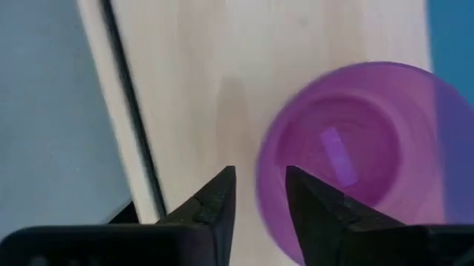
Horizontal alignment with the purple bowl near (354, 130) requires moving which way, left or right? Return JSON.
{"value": "right"}
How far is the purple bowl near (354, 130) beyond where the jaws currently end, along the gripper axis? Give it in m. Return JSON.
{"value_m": 0.061}
